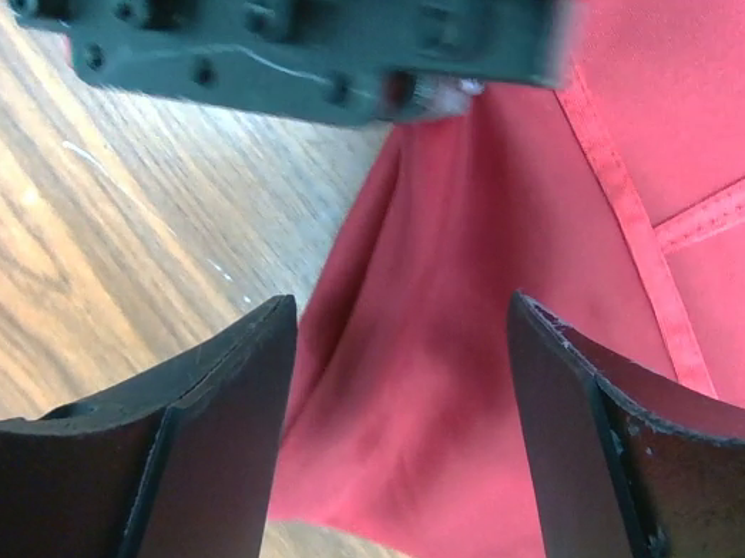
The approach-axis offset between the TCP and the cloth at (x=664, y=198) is 3 centimetres.
